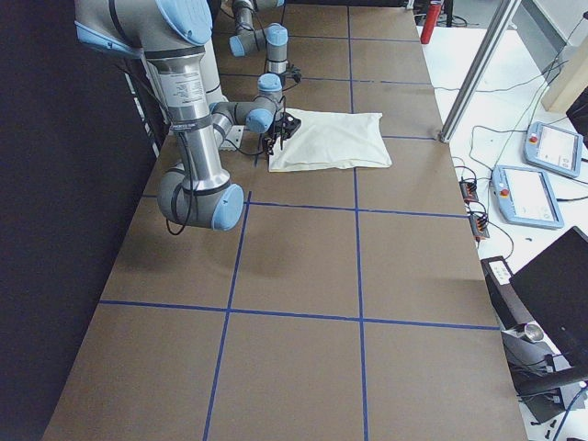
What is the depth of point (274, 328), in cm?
99.1
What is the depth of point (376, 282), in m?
1.076
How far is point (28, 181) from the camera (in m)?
0.776
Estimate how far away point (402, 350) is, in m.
0.957
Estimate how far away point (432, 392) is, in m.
0.893
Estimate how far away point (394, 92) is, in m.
1.640
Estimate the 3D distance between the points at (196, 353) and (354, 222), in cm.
65.8
